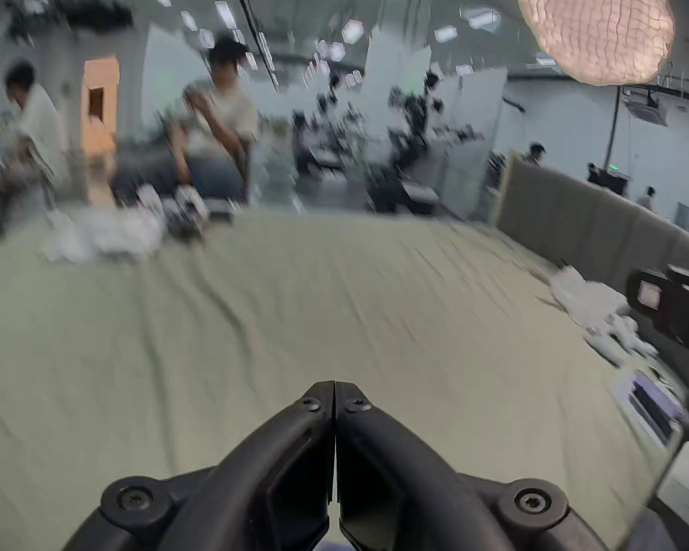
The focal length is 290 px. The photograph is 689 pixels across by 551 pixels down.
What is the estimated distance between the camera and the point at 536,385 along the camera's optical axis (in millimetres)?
402

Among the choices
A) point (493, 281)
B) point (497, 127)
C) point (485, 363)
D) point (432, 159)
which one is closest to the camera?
point (485, 363)

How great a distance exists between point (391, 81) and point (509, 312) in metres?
5.938

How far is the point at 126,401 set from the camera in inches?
10.29

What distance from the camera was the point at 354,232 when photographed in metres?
0.889

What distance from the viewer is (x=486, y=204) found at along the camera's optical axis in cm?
290.5

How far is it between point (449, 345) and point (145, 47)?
763.9cm

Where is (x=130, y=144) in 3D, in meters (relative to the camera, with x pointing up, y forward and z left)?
(3.010, 4.932, 5.004)

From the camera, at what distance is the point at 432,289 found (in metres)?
0.646

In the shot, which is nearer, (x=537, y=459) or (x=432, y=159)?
(x=537, y=459)

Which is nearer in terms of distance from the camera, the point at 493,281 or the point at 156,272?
the point at 156,272

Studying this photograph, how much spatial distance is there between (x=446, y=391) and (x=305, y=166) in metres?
4.023

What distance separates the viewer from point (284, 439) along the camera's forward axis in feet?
0.236

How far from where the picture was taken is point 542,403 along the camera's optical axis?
36.7cm

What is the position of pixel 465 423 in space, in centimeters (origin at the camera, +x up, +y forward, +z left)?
(-20.4, 33.5, -16.6)

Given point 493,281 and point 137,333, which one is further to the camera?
point 493,281

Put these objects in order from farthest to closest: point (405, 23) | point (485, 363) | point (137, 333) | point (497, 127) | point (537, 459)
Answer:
point (405, 23) → point (497, 127) → point (485, 363) → point (137, 333) → point (537, 459)

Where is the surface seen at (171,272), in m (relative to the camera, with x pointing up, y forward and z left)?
(0.003, 0.518, 0.357)

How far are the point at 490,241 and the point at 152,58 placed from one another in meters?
7.467

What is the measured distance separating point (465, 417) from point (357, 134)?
4.082 metres

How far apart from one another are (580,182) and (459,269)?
24.71 inches

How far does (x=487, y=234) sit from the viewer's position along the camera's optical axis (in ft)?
3.663

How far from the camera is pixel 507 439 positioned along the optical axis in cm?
31.1
